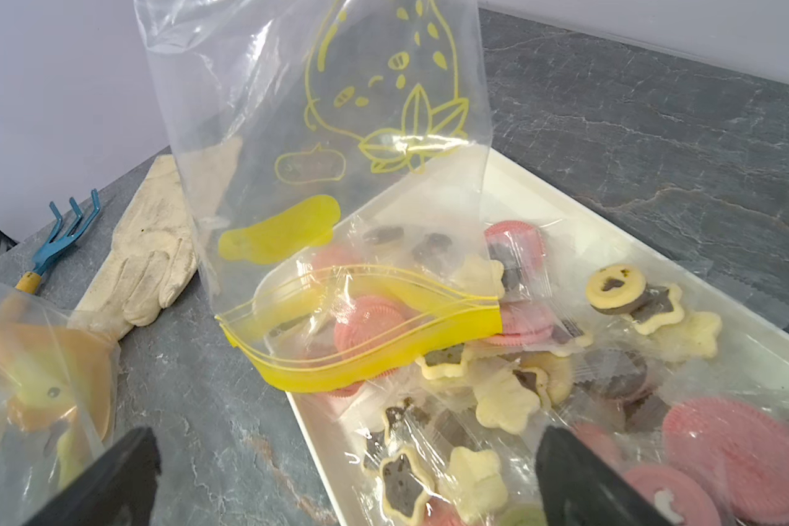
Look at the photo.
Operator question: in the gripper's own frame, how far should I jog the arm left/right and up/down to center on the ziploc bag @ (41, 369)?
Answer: left 0.219 m; down 0.136 m
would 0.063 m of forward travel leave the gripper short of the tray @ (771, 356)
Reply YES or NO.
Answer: YES
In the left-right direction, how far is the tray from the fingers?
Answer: right 0.202 m
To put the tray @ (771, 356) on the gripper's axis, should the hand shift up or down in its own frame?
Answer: down
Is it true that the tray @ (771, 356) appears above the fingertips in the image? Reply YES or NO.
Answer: YES
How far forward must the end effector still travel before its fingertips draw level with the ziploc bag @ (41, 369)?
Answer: 0.157 m
